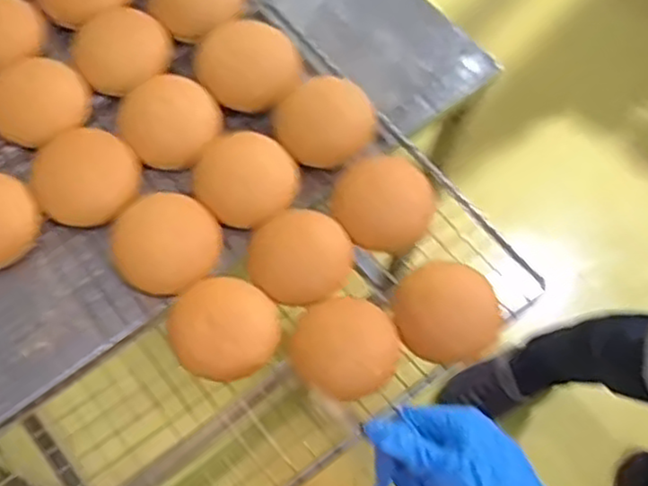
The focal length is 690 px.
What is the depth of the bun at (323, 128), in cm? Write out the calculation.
Edges: (271, 122), (376, 122)
Physical span ≈ 10.6 cm
Apparent span = 376 − 271 = 105 px
Distance from the camera = focal length × physical span ÷ apparent span = 690 × 10.6 ÷ 105 = 69.7 cm
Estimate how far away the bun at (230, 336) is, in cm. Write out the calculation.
Edges: (166, 328), (281, 328)
Physical span ≈ 10.1 cm
Apparent span = 281 − 166 = 115 px
Distance from the camera = focal length × physical span ÷ apparent span = 690 × 10.1 ÷ 115 = 60.6 cm
